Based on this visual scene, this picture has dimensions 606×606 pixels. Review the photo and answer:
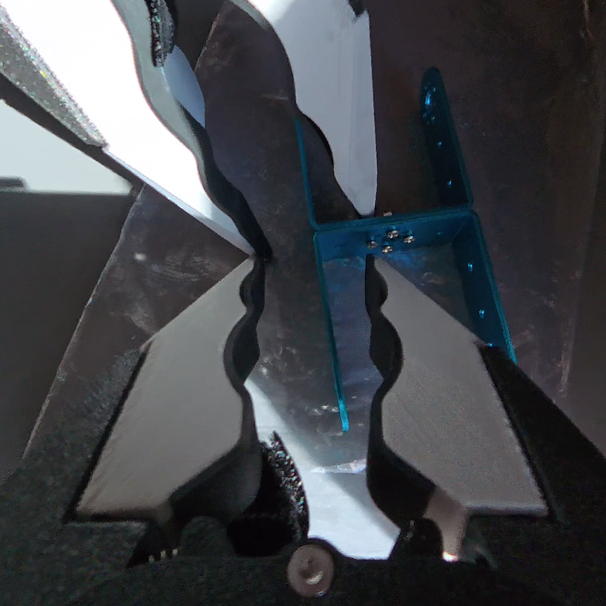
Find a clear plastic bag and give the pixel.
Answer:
(521,17)

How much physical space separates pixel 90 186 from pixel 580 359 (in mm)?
205

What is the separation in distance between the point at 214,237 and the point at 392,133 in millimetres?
87

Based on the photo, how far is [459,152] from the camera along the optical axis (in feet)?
0.479

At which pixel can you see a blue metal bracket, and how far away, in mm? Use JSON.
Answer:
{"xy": [399, 233], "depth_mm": 145}

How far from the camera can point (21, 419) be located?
0.154 meters

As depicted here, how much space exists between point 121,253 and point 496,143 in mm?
161

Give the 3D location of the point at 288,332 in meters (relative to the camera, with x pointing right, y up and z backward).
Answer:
(-0.005, -0.010, -0.158)

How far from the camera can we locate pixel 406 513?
0.235 ft

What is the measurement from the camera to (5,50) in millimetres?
102

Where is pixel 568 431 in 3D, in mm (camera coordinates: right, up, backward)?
(48, -23, -73)

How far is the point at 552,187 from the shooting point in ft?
0.553

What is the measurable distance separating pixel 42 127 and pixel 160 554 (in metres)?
0.187

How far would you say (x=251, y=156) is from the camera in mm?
175

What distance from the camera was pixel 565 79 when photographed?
180 millimetres

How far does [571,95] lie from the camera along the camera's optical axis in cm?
17.8

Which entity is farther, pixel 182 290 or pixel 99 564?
pixel 182 290
